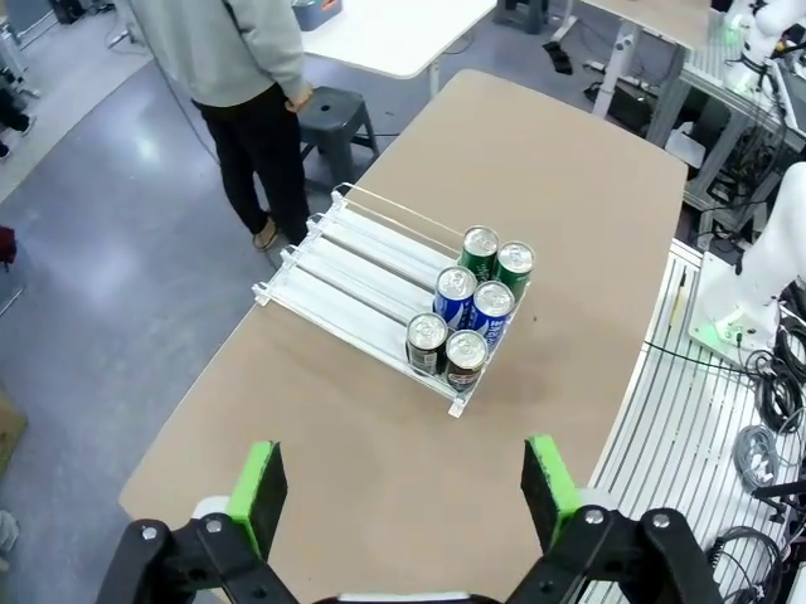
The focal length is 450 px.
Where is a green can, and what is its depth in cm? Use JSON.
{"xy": [516, 257], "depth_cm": 59.7}
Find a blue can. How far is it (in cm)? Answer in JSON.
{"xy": [457, 283], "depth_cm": 58.0}
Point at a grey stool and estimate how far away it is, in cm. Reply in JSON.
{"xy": [334, 116], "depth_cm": 162.6}
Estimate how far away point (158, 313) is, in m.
1.732
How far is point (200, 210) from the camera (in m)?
1.965
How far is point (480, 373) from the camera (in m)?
0.596
